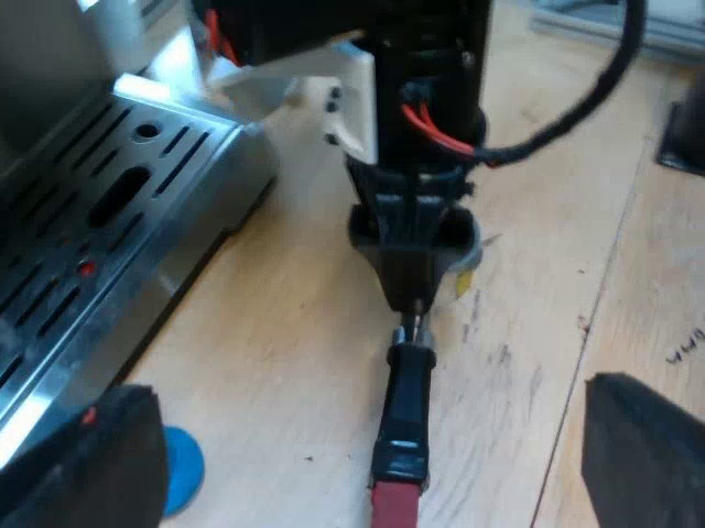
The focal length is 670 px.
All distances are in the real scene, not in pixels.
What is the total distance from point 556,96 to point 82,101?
37.1 centimetres

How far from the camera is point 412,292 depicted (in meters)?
0.322

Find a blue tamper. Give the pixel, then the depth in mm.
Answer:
[182, 468], 357 mm

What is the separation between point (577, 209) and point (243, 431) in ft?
0.919

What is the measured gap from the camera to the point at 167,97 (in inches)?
19.08

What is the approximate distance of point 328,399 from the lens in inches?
15.63

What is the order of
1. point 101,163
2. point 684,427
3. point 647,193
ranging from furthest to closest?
1. point 647,193
2. point 101,163
3. point 684,427

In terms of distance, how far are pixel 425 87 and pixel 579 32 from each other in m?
0.393

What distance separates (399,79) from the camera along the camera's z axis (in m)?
0.267

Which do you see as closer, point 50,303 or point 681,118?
point 50,303

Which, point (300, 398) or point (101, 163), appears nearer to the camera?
point (300, 398)

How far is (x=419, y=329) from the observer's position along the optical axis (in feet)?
1.091

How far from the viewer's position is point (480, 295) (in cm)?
44.0

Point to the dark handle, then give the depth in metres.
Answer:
(404, 407), 0.303 metres

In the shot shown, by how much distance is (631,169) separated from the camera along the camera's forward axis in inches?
19.86

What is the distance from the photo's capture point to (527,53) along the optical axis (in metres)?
0.598

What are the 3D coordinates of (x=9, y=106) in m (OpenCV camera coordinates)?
(-0.219, -0.109, 0.419)

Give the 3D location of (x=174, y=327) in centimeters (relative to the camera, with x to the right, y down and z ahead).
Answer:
(-12.0, 2.9, 43.0)

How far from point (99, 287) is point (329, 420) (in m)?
0.152

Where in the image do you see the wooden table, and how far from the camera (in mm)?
[551,330], 422 mm
